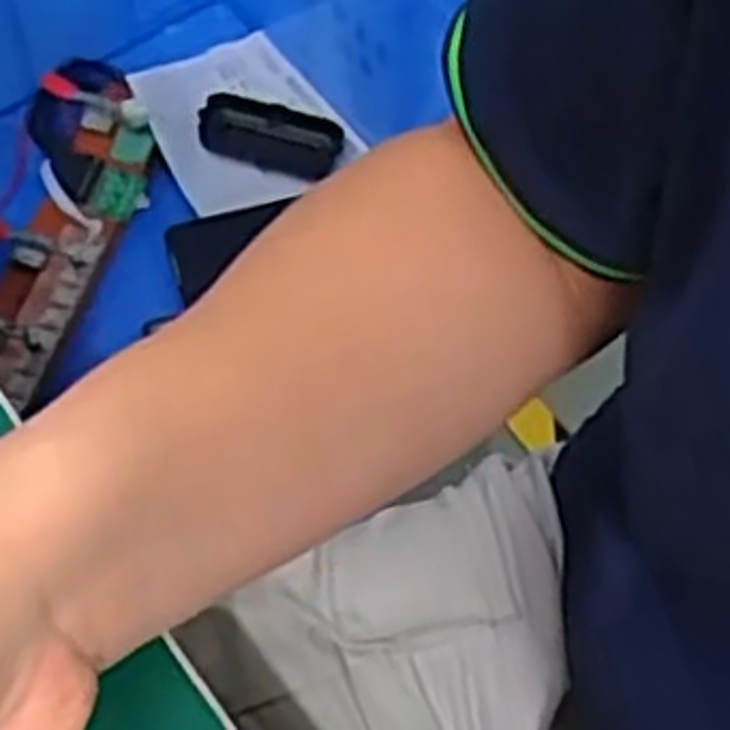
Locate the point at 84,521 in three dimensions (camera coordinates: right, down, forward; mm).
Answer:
(-57, 32, 279)

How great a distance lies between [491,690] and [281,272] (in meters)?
0.241

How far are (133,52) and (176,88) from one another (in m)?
0.101

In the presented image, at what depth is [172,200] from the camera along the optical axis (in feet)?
3.400

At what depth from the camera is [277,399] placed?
0.328 meters

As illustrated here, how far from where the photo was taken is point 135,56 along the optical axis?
1.141 metres

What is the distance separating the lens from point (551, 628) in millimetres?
539

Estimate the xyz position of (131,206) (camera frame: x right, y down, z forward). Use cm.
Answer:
(-17.6, -11.9, 102.6)

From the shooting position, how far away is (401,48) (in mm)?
994

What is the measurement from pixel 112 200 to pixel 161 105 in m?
0.086

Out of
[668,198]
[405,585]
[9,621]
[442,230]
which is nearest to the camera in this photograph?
[9,621]

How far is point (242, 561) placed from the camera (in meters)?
0.335

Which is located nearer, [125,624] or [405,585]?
[125,624]

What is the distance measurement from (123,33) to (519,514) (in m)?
0.701

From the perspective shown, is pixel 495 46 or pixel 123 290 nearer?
pixel 495 46

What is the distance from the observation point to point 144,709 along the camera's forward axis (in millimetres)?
331

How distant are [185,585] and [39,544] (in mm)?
55

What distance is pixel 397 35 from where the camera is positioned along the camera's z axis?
3.255 ft

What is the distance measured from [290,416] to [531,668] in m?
0.244

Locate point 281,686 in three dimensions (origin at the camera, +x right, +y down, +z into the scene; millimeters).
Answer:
(-32, 123, 528)

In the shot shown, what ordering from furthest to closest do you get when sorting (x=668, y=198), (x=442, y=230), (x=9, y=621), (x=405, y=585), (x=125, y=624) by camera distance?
(x=405, y=585) > (x=442, y=230) > (x=668, y=198) > (x=125, y=624) > (x=9, y=621)

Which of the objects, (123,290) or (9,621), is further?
(123,290)

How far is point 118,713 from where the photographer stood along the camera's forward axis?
1.085 ft
